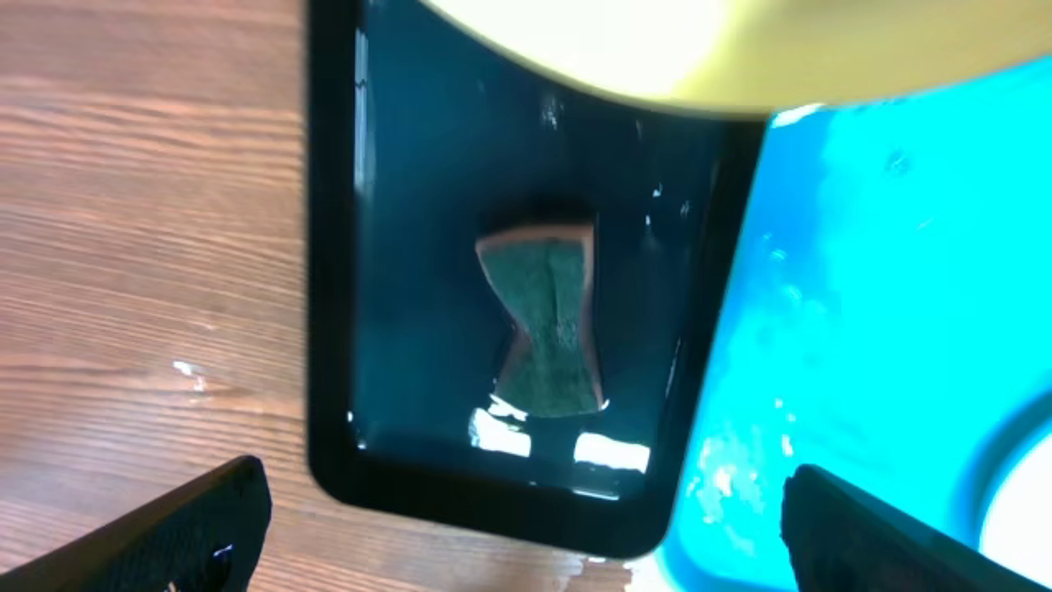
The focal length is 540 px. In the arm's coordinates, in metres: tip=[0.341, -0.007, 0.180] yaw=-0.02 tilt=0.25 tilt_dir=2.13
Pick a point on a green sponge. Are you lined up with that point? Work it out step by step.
Green sponge: at (544, 321)
Spot straight below the gripper: (572, 289)
Error right in the image ≈ -0.013 m
Error up in the image ≈ -0.016 m
Image right, in the arm's axes = (cos(yaw), sin(yaw)) = (cos(-0.02), sin(-0.02)) = (1.000, -0.020)
Image up, in the arm's axes = (-sin(yaw), cos(yaw)) = (0.020, 1.000)
Move = error right · image right + error up · image up = -0.013 · (1.000, -0.020) + (-0.016) · (0.020, 1.000) = (-0.013, -0.016) m
Goal = tip + move = (0.341, -0.007) + (-0.013, -0.016) = (0.328, -0.023) m
Length of the move = √((-0.013)² + (-0.016)²) = 0.021 m
Lined up (within 0.02 m)? 0.021 ≥ 0.02, so no
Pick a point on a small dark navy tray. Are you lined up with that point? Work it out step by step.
Small dark navy tray: at (396, 329)
Spot straight below the gripper: (572, 289)
Error right in the image ≈ -0.094 m
Error up in the image ≈ -0.032 m
Image right, in the arm's axes = (cos(yaw), sin(yaw)) = (cos(-0.02), sin(-0.02)) = (1.000, -0.020)
Image up, in the arm's axes = (-sin(yaw), cos(yaw)) = (0.020, 1.000)
Move = error right · image right + error up · image up = -0.094 · (1.000, -0.020) + (-0.032) · (0.020, 1.000) = (-0.095, -0.030) m
Goal = tip + move = (0.341, -0.007) + (-0.095, -0.030) = (0.246, -0.037) m
Length of the move = √((-0.095)² + (-0.030)²) = 0.100 m
Lined up (within 0.02 m)? 0.100 ≥ 0.02, so no
